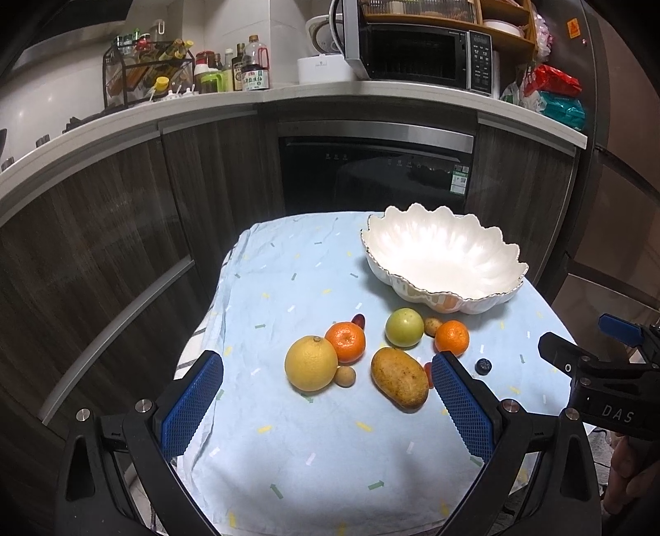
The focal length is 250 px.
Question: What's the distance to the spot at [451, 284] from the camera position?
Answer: 37.4 centimeters

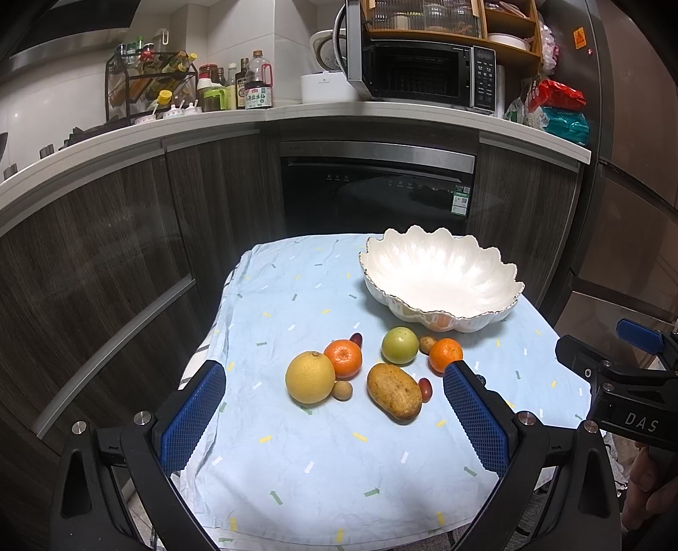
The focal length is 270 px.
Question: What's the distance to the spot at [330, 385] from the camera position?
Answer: 26.0 centimeters

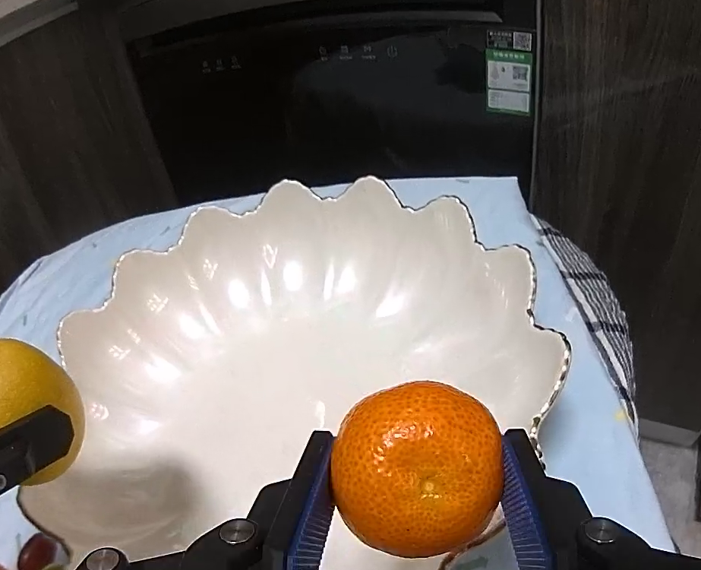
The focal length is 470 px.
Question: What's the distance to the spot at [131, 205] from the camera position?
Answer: 74.0 centimeters

